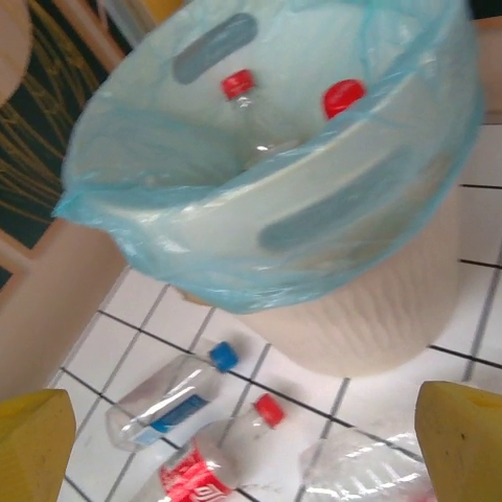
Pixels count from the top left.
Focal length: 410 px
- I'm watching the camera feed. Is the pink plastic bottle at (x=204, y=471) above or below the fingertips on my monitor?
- The pink plastic bottle at (x=204, y=471) appears below the fingertips in the shot.
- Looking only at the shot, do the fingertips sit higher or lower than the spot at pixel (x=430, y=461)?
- In the shot, the fingertips appear higher than the spot at pixel (x=430, y=461).
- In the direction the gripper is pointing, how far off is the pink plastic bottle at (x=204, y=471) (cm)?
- Close to 17.6 centimetres.
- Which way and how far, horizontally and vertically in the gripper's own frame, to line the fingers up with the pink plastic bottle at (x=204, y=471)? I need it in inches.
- Move the gripper 1.1 inches to the left and 10.5 inches down.
